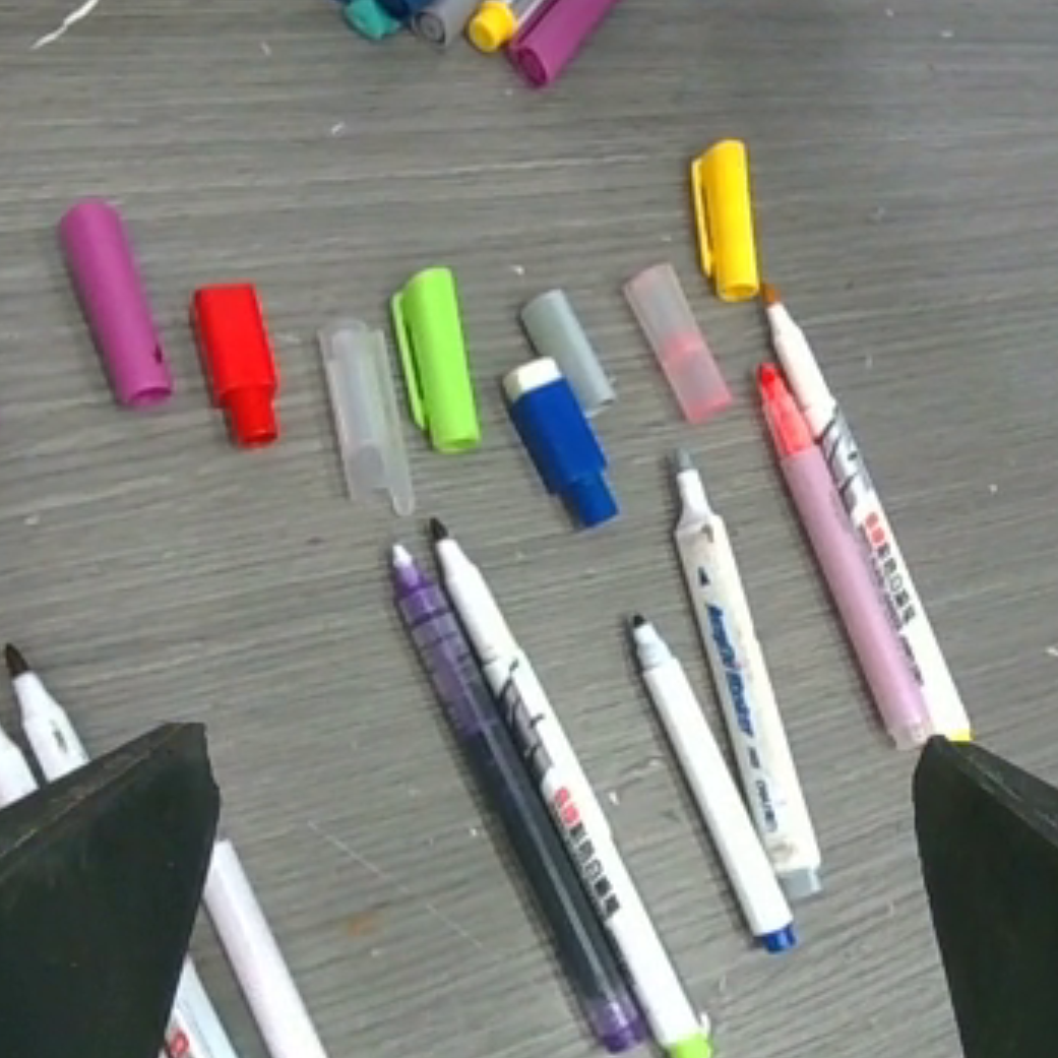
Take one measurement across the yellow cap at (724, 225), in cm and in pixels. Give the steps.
Actual span: about 4.2 cm
Edges: (717, 145), (731, 300)
Apparent span = sqrt((731 - 717)^2 + (300 - 145)^2) = 156 px
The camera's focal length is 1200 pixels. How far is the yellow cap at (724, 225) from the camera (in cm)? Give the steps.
Distance from the camera = focal length * actual span / apparent span = 1200 * 4.2 / 156 = 32.3 cm
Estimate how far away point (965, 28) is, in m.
0.376
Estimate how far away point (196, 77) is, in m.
0.274
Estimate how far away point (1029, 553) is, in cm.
34.0
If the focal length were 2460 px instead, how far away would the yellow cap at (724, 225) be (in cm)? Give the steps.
Distance from the camera = focal length * actual span / apparent span = 2460 * 4.2 / 156 = 66.2 cm
